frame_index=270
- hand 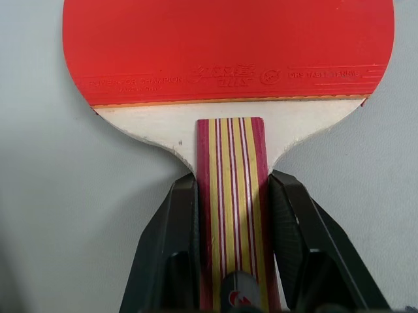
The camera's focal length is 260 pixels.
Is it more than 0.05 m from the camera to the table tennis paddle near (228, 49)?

Yes

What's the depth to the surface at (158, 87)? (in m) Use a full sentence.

In this image, the depth of the surface at (158, 87) is roughly 0.106 m.

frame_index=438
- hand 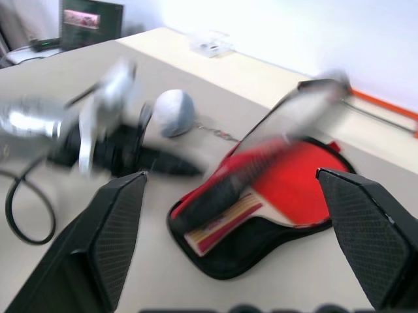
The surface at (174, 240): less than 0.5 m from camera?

Yes

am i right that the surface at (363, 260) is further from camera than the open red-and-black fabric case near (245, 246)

No

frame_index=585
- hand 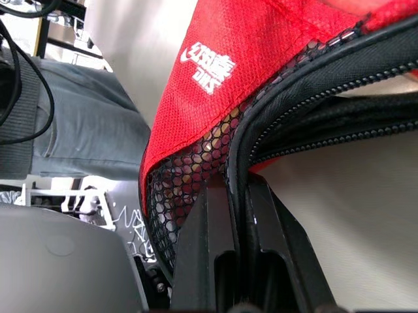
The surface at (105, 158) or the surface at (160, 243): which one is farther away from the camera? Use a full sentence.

In terms of distance to the camera, between the surface at (105, 158) and the surface at (160, 243) the larger belongs to the surface at (105, 158).

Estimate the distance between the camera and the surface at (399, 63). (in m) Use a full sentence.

The distance from the camera to the surface at (399, 63) is 0.062 m.

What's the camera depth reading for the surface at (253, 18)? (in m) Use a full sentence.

The depth of the surface at (253, 18) is 0.098 m.

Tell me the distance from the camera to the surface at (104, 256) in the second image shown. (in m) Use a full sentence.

The camera is separated from the surface at (104, 256) in the second image shown by 0.065 m.

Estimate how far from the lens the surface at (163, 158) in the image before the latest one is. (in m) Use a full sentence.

The surface at (163, 158) in the image before the latest one sits 0.293 m from the camera.

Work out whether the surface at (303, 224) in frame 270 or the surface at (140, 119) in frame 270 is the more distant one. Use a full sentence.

Between the surface at (303, 224) in frame 270 and the surface at (140, 119) in frame 270, the object deeper in the scene is the surface at (140, 119) in frame 270.

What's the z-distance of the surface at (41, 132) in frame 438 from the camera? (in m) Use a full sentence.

As far as I can tell, the surface at (41, 132) in frame 438 is 0.249 m from the camera.

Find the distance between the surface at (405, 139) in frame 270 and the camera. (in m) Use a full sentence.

Relative to the camera, the surface at (405, 139) in frame 270 sits at a depth of 0.115 m.

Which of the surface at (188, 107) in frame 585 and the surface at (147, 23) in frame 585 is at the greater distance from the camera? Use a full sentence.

Looking at the surface at (188, 107) in frame 585 and the surface at (147, 23) in frame 585, the one further back is the surface at (147, 23) in frame 585.

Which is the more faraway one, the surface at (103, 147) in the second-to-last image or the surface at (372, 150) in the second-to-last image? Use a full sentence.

Given the surface at (103, 147) in the second-to-last image and the surface at (372, 150) in the second-to-last image, the farther one from the lens is the surface at (372, 150) in the second-to-last image.

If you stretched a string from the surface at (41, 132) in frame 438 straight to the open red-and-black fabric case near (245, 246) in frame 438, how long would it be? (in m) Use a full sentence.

Taking depth into account, the surface at (41, 132) in frame 438 and the open red-and-black fabric case near (245, 246) in frame 438 are 0.239 m apart.

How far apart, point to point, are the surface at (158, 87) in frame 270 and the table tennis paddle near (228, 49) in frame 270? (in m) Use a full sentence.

Measured in 3D, the distance from the surface at (158, 87) in frame 270 to the table tennis paddle near (228, 49) in frame 270 is 0.033 m.

